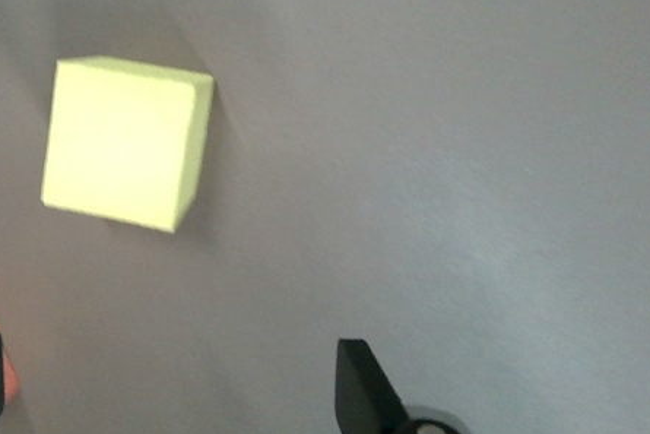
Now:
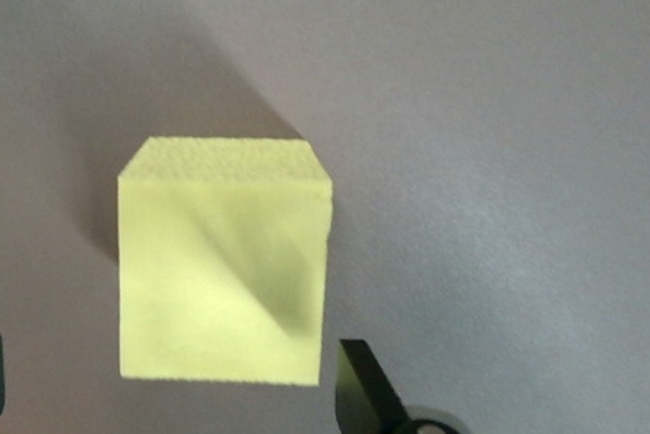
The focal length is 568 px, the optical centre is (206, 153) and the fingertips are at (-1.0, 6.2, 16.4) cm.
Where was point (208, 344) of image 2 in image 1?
[104, 187]
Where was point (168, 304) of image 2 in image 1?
[82, 156]
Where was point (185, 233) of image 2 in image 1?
[98, 107]
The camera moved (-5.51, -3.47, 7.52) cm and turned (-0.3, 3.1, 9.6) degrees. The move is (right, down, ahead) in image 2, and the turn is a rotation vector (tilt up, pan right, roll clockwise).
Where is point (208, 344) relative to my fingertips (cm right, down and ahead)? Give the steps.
Match in image 1: (104, 187)
Lens distortion: small
Corrected for the turn = (104, 187) rotated by (0.3, -3.1, -9.6) degrees = (79, 204)
Parallax in y = 204 - 344 = -140 px
Pixels from centre = 204 - 153 = 51 px
Depth = (focal length * move down - pixels from centre * move ahead) / parallax = (568 * (-3.47) - 51 * 7.52) / (-140) = (-1970.96 - 383.52) / (-140) = -2354.48 / (-140) = 16.8 cm
Right of the camera = (x - centre x) * depth / focal length = (208 - 206) * 16.8 / 568 = 0.1 cm
Down from the camera = (y - centre y) * depth / focal length = (344 - 153) * 16.8 / 568 = 5.6 cm
Offset = (right, down, depth) - fingertips = (0.1, 5.6, 16.8) - (-1.0, 6.2, 16.4) = (1.1, -0.6, 0.4) cm
Would the fingertips close on that exact spot? yes
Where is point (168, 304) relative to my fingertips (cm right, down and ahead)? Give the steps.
Match in image 1: (82, 156)
Lens distortion: small
Corrected for the turn = (82, 156) rotated by (0.3, -3.1, -9.6) degrees = (52, 177)
Parallax in y = 177 - 304 = -127 px
Pixels from centre = 177 - 153 = 24 px
Depth = (focal length * move down - pixels from centre * move ahead) / parallax = (568 * (-3.47) - 24 * 7.52) / (-127) = (-1970.96 - 180.48) / (-127) = -2151.44 / (-127) = 16.9 cm
Right of the camera = (x - centre x) * depth / focal length = (168 - 206) * 16.9 / 568 = -1.1 cm
Down from the camera = (y - centre y) * depth / focal length = (304 - 153) * 16.9 / 568 = 4.5 cm
Offset = (right, down, depth) - fingertips = (-1.1, 4.5, 16.9) - (-1.0, 6.2, 16.4) = (-0.1, -1.7, 0.5) cm
Would the fingertips close on that exact spot? maybe
